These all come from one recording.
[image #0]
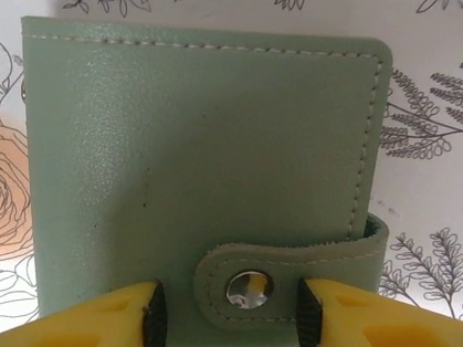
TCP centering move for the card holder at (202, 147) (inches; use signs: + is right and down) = (-0.2, -1.3)
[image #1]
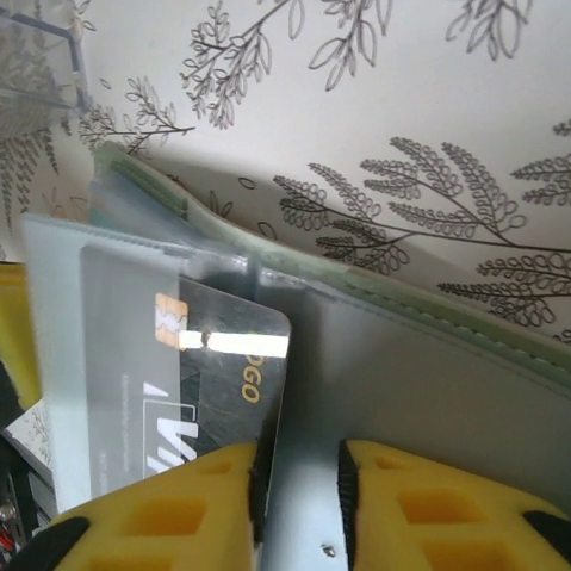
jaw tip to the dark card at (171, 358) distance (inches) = 1.4
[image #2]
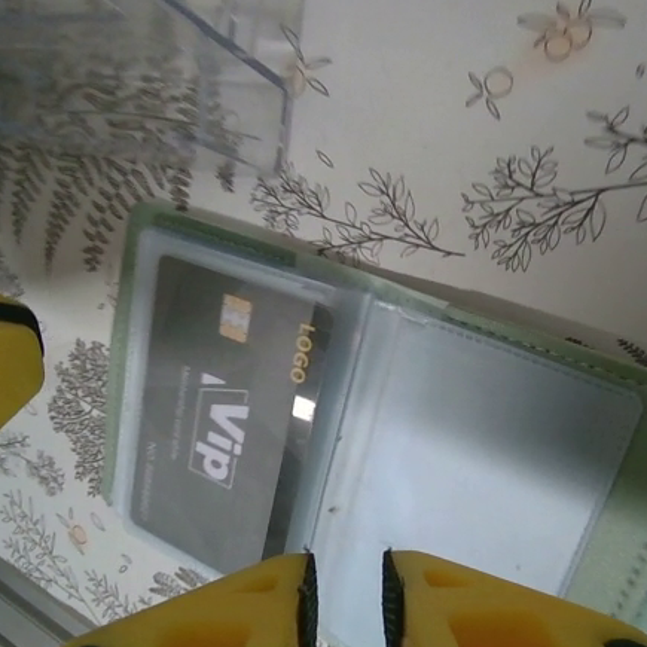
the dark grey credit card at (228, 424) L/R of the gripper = left
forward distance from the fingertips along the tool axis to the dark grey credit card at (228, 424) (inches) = 2.8
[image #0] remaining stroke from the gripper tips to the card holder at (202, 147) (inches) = 0.3
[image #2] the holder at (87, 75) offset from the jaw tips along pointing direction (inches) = 5.0
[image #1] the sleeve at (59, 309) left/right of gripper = left
